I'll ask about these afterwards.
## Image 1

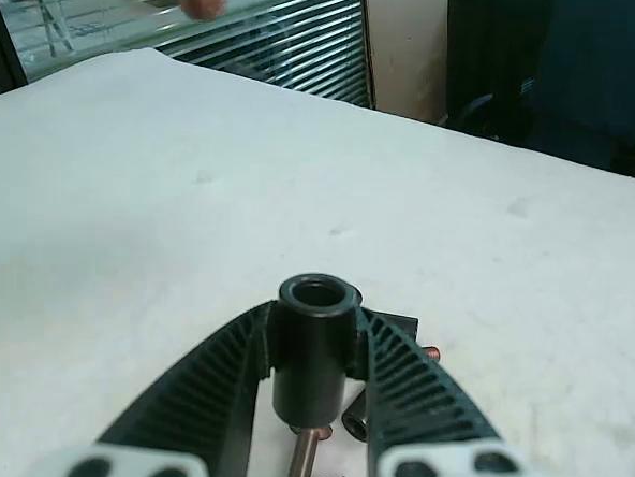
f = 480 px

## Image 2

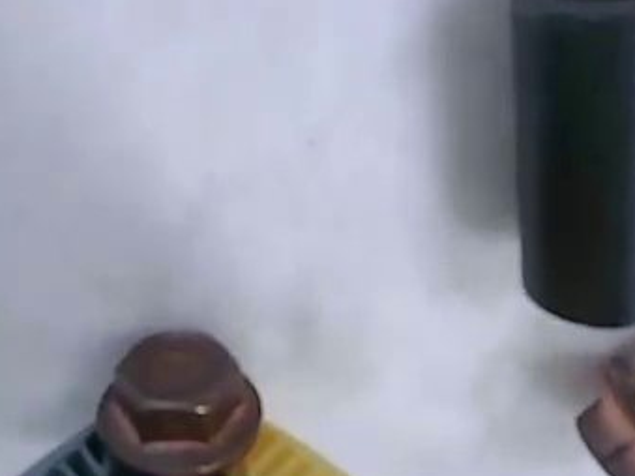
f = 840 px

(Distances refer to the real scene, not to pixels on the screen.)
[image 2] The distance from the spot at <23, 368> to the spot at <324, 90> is 6 centimeters.
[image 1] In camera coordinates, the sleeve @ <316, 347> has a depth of 12 centimeters.
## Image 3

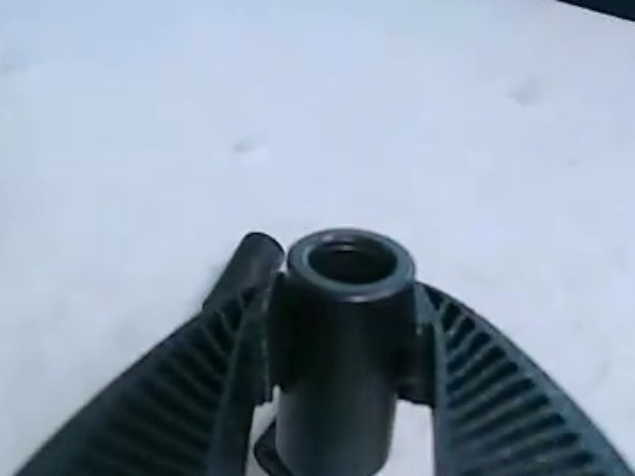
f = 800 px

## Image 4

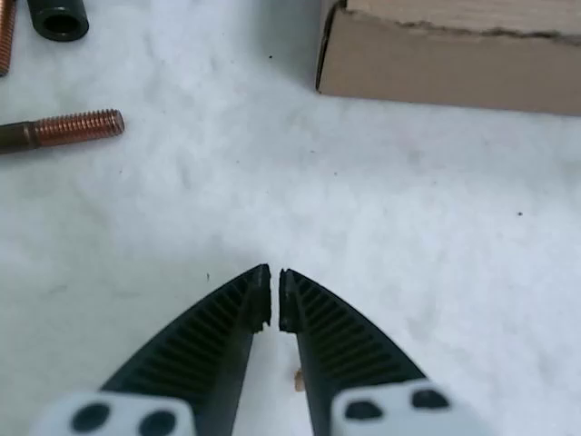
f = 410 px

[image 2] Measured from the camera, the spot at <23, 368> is 11 centimeters away.
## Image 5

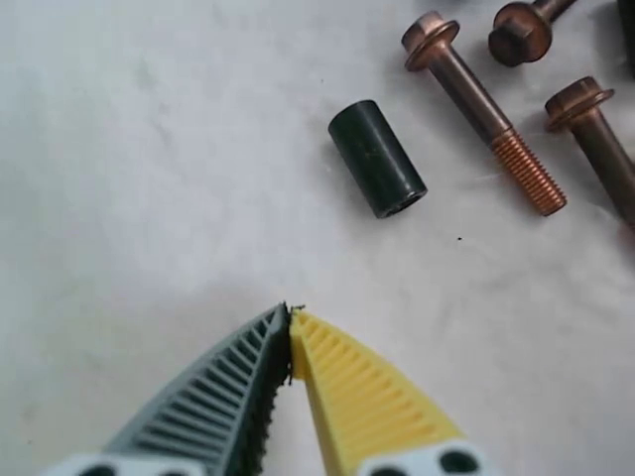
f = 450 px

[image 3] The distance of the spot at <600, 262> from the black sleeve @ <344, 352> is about 21 centimeters.
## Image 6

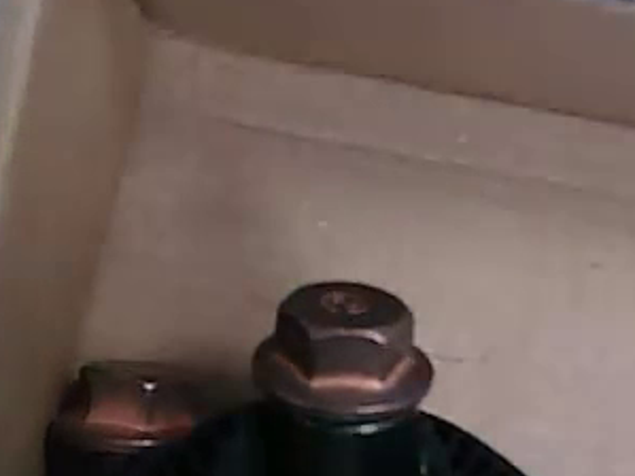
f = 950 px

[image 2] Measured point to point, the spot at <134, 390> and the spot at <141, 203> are 2 centimeters apart.
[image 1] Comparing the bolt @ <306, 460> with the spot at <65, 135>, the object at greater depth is the spot at <65, 135>.
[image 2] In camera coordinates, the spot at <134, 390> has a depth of 10 centimeters.
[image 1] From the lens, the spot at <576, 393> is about 25 centimeters away.
